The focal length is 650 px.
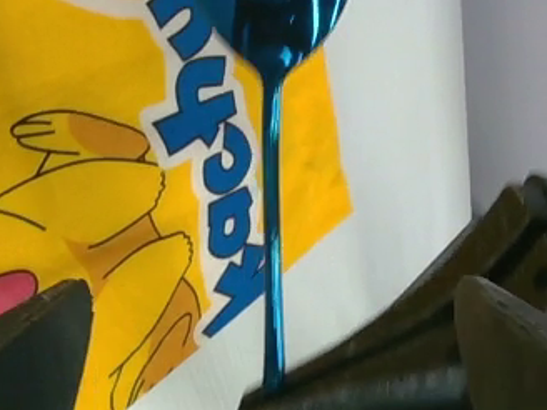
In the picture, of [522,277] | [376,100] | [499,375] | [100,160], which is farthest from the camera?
[376,100]

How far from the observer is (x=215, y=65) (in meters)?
0.40

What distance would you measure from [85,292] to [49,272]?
20.3 centimetres

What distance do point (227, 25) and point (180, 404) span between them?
1.088 feet

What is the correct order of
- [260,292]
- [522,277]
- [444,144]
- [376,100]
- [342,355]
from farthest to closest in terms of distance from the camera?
1. [444,144]
2. [376,100]
3. [260,292]
4. [342,355]
5. [522,277]

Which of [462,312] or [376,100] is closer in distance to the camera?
[462,312]

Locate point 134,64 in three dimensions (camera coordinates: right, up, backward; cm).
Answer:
(-7.5, 7.6, -35.2)

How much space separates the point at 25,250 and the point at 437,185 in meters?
0.44

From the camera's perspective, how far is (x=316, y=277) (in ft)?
1.72

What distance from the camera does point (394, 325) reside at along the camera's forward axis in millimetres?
212

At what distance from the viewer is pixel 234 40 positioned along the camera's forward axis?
162 millimetres

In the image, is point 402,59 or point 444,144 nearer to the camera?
point 402,59

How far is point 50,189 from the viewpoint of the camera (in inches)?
12.88

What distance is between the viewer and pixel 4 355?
0.329 ft

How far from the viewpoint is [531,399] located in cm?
10.3

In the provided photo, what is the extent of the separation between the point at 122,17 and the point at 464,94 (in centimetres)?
42.3

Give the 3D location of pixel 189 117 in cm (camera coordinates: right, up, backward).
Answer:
(-5.0, 5.2, -38.9)

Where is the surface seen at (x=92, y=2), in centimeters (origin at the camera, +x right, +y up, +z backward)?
(-9.1, 10.2, -32.7)

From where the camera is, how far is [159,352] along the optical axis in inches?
16.14

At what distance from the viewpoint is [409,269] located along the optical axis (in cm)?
64.6

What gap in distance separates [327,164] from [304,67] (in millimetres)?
81

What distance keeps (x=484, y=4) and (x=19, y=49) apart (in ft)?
1.66

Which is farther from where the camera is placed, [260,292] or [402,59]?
[402,59]
